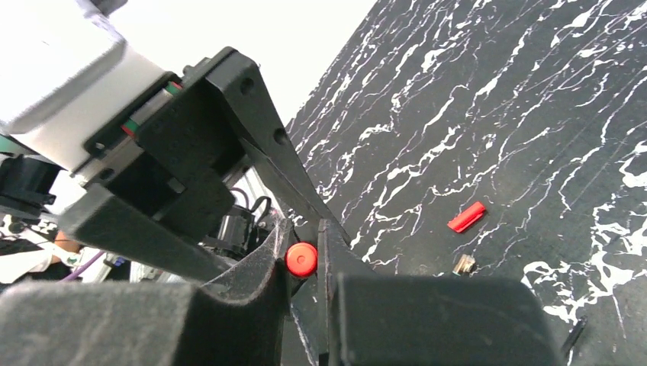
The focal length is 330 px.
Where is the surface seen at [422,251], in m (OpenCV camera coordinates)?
(0.116, 0.076, 0.389)

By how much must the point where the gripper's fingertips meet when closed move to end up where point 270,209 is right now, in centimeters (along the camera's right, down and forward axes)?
(-9.8, 2.7, 50.6)

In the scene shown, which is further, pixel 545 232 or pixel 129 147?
pixel 545 232

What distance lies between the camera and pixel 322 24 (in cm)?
71.5

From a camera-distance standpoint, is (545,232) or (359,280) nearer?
(359,280)

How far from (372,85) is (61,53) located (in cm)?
53.5

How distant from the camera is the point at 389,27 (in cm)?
61.7

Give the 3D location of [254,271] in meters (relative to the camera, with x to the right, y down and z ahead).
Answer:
(-0.018, 0.022, 0.083)

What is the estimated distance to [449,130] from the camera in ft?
1.409

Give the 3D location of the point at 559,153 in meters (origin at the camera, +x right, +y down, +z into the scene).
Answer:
(0.233, -0.033, 0.324)

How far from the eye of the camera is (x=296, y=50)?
724mm

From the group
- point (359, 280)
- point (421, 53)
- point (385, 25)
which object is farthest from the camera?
point (385, 25)

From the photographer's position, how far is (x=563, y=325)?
27.1 centimetres

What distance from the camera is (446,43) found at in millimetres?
494

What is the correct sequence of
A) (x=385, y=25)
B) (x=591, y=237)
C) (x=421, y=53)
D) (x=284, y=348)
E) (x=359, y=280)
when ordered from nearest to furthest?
(x=359, y=280)
(x=284, y=348)
(x=591, y=237)
(x=421, y=53)
(x=385, y=25)

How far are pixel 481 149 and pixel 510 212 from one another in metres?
0.087

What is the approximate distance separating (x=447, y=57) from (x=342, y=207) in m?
0.272

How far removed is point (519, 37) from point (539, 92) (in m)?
0.094

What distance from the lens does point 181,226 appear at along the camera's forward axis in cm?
17.7

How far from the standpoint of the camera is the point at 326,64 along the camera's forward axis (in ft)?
2.413

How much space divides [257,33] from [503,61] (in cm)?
47.5

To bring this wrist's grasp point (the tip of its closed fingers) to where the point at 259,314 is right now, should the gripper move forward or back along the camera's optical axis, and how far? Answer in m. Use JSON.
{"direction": "back", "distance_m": 0.102}

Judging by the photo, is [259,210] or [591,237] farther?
[259,210]

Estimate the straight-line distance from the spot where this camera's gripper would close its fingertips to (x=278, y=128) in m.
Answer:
0.054

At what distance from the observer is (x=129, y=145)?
14.4 cm

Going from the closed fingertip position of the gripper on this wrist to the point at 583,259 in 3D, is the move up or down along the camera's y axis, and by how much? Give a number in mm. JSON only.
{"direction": "down", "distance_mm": 45}

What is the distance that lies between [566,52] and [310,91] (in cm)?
48.5
